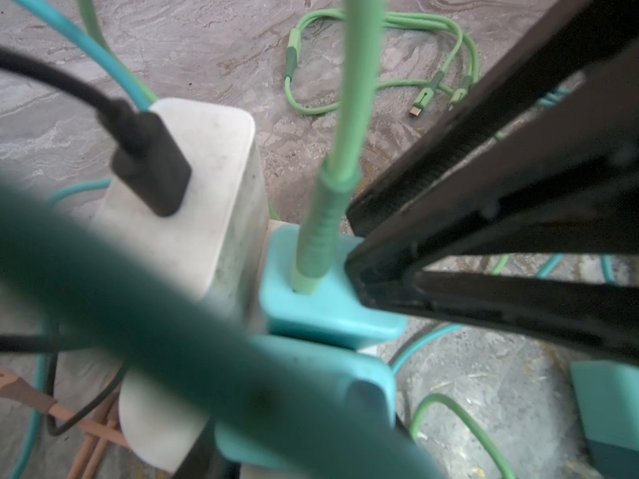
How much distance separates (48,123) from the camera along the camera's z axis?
17.0 cm

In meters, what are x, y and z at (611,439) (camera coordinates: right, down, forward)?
(0.126, 0.081, 0.123)

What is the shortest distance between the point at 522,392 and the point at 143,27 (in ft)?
1.13

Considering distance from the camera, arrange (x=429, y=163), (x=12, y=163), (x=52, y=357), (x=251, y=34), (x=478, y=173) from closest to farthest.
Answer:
(x=478, y=173) < (x=429, y=163) < (x=52, y=357) < (x=12, y=163) < (x=251, y=34)

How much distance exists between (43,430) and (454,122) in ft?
0.64

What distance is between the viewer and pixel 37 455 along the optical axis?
109 mm

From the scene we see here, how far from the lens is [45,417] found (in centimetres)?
11.4

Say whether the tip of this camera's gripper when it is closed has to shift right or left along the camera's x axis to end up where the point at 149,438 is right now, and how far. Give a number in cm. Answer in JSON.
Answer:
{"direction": "left", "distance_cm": 5.4}

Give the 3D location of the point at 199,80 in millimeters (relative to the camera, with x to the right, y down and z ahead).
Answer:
(-89, -110, 196)

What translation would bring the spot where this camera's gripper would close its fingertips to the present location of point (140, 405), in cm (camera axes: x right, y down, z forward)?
(-5.9, 0.4, 0.0)

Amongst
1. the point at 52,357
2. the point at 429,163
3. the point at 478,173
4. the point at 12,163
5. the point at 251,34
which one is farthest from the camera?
the point at 251,34

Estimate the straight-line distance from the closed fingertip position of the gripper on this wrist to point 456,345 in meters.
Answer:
0.10

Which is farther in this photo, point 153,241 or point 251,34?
point 251,34

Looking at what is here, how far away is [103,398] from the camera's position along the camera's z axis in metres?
0.12

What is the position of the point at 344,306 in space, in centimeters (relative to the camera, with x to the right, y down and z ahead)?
(0.6, 1.6, 6.9)

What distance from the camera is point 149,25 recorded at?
0.21m

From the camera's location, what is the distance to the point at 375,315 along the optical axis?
0.229ft

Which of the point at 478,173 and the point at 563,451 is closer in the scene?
the point at 478,173

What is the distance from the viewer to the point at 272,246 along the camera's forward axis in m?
0.07

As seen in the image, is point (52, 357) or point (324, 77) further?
point (324, 77)

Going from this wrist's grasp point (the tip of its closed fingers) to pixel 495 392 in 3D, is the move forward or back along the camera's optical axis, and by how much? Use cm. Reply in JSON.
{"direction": "forward", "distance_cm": 4.7}

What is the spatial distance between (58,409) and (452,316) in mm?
168

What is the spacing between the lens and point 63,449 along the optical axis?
0.11 metres

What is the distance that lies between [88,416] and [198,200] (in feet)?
0.41

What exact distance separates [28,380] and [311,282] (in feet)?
0.52

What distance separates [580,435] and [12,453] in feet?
0.87

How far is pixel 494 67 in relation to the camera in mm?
65
